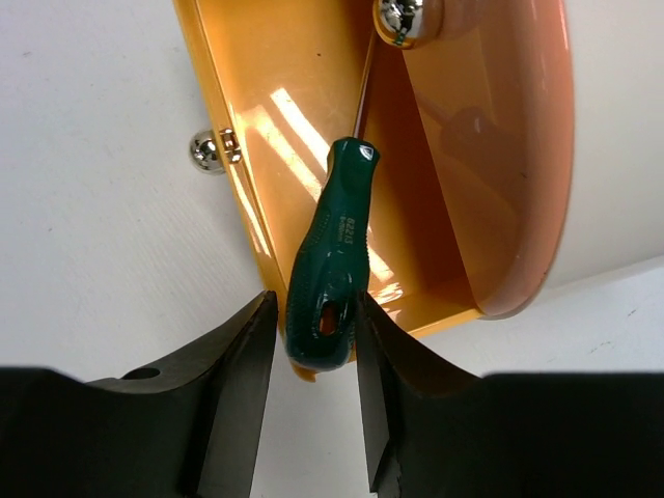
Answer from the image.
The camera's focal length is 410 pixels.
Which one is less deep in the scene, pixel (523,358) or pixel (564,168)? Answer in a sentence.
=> Of pixel (564,168) and pixel (523,358), the one nearer the lens is pixel (564,168).
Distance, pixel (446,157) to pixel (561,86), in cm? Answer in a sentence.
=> From pixel (446,157) to pixel (561,86) it is 6.1 centimetres.
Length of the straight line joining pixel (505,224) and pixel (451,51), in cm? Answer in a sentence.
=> From pixel (505,224) to pixel (451,51) it is 5.9 centimetres.
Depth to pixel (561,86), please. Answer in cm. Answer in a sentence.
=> Along the camera's viewing axis, pixel (561,86) is 9.5 centimetres out.
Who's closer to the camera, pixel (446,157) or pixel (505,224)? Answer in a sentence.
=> When pixel (446,157) and pixel (505,224) are compared by distance to the camera, the closer is pixel (505,224).
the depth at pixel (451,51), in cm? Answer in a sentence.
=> The distance from the camera to pixel (451,51) comes out to 13.1 centimetres.
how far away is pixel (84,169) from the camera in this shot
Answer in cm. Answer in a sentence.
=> Pixel (84,169) is at a depth of 32.8 centimetres.
